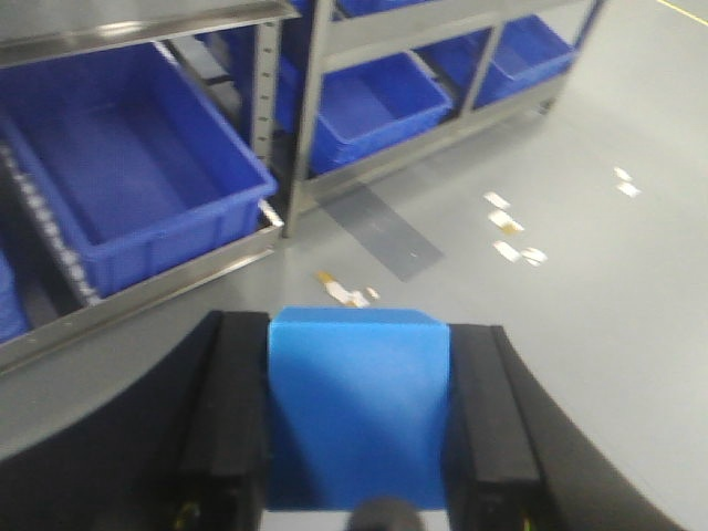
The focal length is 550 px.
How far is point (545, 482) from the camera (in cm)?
7.2
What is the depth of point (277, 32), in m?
0.97
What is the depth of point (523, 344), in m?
1.31
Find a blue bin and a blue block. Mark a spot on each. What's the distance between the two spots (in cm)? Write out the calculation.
Blue bin: at (148, 181), depth ≈ 122.6 cm
Blue block: at (360, 376), depth ≈ 10.6 cm
Gap in the image plane ≈ 45.9 cm
Depth gap = 122.6 - 10.6 = 112.0 cm
Straight-line distance = sqrt(gap in the image plane^2 + depth gap^2) = sqrt(45.9^2 + 112.0^2) = 121.0 cm
